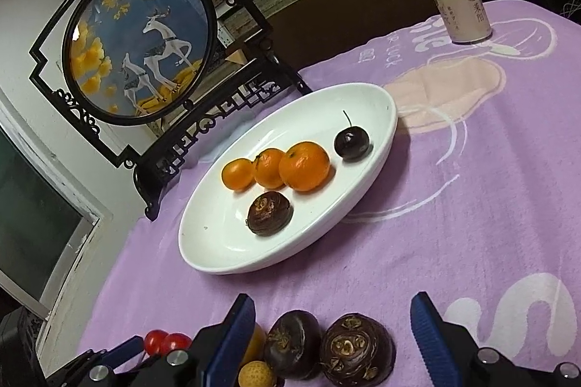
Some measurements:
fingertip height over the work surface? 42mm
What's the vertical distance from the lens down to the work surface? 148mm
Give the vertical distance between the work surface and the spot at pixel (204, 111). 75mm
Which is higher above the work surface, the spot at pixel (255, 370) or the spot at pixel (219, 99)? the spot at pixel (219, 99)
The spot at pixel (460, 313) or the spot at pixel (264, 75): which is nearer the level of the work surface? the spot at pixel (460, 313)
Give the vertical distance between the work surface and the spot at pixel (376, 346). 16mm
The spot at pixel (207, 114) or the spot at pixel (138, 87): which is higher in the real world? the spot at pixel (138, 87)
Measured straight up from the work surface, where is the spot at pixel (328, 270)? 0mm
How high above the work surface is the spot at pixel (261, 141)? 18mm
